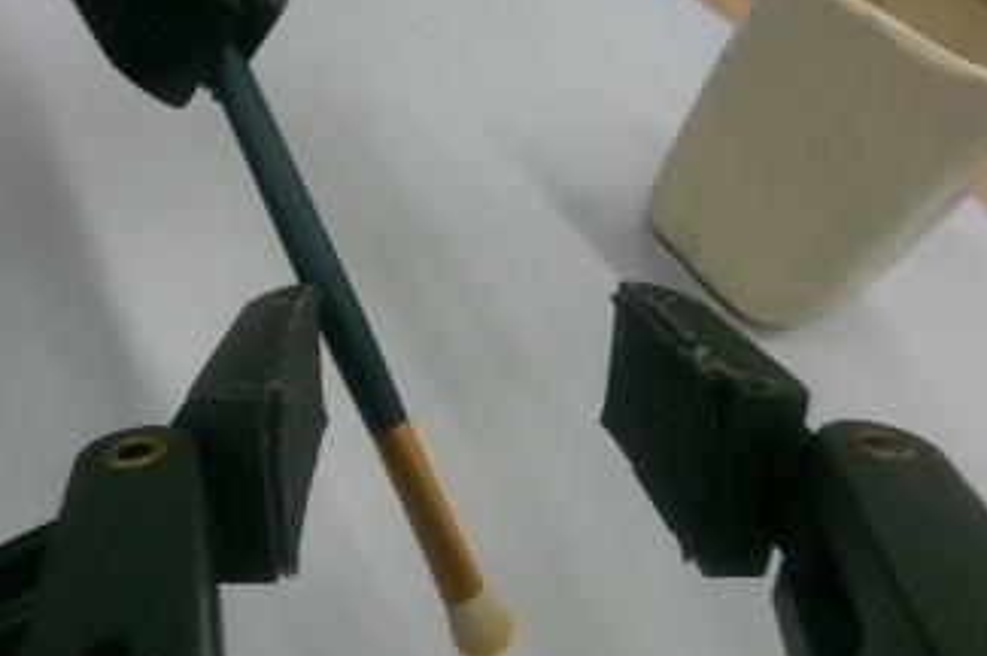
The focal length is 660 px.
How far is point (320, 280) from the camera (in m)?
0.10
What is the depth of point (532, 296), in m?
0.25
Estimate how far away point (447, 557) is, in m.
0.12
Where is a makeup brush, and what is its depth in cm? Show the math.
Location: (472, 605)
Edge pixels: (216, 66), (494, 654)
Size in pixels = √((494 - 216)² + (654 - 66)²) = 650 px
Real size ≈ 11.2 cm
Distance from the camera = focal length · real size / size in pixels = 660 · 11.2 / 650 = 11.4 cm
